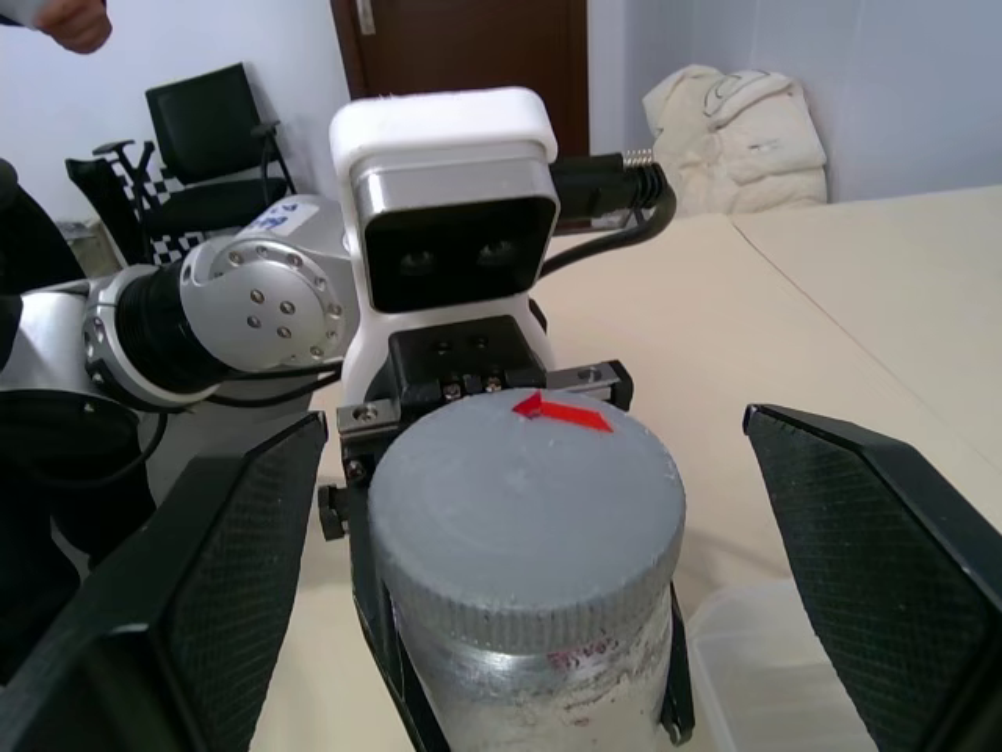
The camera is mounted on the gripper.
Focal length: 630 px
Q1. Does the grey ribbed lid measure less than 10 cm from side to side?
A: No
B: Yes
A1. B

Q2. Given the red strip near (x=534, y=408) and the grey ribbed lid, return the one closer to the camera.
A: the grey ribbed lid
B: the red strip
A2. A

